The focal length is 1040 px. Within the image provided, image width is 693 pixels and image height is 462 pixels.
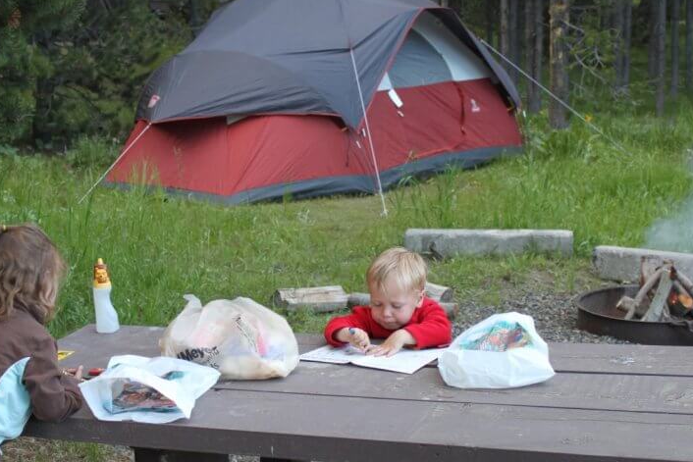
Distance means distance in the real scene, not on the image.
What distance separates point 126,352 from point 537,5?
17.4 m

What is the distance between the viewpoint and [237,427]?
2.29m

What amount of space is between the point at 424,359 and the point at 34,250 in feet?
3.45

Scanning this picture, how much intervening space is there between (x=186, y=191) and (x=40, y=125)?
327cm

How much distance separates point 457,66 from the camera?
1067 cm

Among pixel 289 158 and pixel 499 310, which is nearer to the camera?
pixel 499 310

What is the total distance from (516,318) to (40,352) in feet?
3.91

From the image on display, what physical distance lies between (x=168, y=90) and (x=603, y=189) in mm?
4041

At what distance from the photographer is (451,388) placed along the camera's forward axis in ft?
8.24

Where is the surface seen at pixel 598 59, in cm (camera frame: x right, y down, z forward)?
(307, -210, 1281)

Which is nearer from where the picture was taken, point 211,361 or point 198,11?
point 211,361

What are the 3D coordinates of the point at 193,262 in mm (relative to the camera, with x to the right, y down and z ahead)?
(-959, 197, 6477)

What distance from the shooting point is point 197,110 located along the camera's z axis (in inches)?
365

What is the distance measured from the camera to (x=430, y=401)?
2413 millimetres

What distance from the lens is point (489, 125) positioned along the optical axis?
1083cm

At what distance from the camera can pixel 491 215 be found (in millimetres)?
7303

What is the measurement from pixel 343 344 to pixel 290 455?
29.6 inches

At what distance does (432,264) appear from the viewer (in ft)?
22.1

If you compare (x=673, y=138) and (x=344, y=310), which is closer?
(x=344, y=310)

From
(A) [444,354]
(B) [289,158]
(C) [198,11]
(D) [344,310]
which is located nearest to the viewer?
(A) [444,354]

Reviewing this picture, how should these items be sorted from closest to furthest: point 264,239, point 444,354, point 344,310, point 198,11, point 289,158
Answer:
point 444,354, point 344,310, point 264,239, point 289,158, point 198,11

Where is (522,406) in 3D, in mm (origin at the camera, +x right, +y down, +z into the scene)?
(399, 398, 2346)

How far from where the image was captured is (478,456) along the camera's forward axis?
208cm
